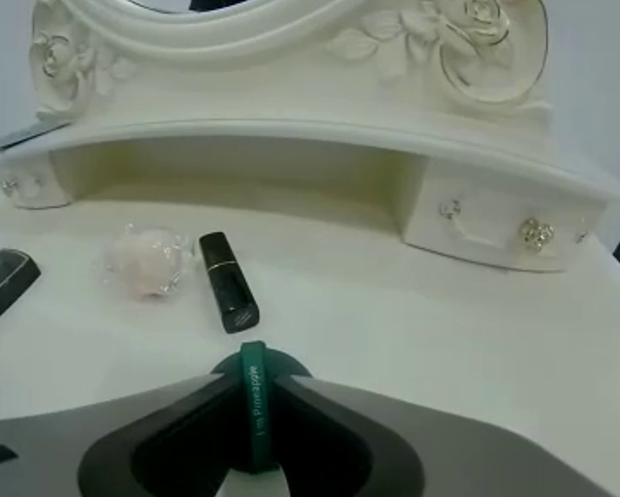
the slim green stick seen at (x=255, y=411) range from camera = 9.4 cm
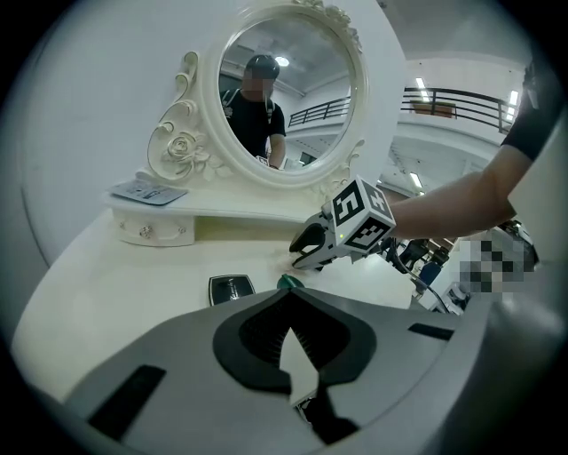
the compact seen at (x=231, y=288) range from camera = 18.1 cm
